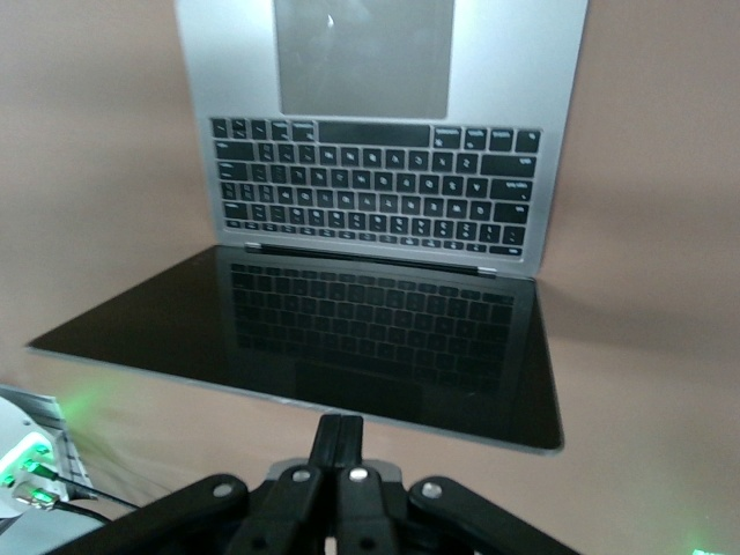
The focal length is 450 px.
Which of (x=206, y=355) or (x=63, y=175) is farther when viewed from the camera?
(x=63, y=175)

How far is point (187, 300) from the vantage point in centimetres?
32.5

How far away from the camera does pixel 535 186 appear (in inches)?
13.49

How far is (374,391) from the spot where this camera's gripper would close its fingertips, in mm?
70

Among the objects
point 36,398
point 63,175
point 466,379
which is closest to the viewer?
point 466,379

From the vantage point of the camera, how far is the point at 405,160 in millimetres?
358

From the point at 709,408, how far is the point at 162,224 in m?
0.54

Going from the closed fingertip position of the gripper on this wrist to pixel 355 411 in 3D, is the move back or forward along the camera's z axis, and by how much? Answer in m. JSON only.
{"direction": "forward", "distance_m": 0.053}

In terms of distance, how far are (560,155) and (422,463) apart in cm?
35.5

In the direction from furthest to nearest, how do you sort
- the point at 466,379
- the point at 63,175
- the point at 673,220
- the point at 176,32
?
the point at 63,175, the point at 176,32, the point at 673,220, the point at 466,379

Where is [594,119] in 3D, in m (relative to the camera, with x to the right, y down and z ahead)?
(0.159, -0.115, 0.318)

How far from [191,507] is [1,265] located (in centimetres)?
60.0

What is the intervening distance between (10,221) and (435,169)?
0.48 m

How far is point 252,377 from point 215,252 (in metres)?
0.21

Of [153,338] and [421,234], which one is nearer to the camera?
[153,338]

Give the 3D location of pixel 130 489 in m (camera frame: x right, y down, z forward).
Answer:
(-0.373, 0.324, 0.682)

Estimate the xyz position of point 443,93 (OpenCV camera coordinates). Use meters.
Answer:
(0.052, -0.138, 0.330)

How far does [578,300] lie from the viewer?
0.38 meters

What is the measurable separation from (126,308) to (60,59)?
26.4 cm

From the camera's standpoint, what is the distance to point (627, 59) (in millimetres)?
298

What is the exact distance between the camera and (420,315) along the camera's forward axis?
0.31 meters

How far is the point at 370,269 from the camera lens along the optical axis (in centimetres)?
38.6

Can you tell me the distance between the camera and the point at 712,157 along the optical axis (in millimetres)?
310

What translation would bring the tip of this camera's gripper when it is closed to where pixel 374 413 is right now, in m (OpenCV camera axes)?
(0.011, 0.005, 0.053)

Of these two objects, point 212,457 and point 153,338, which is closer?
point 153,338

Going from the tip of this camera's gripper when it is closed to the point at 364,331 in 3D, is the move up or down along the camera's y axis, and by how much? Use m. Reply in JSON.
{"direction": "up", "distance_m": 0.026}

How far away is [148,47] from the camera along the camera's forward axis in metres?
0.38
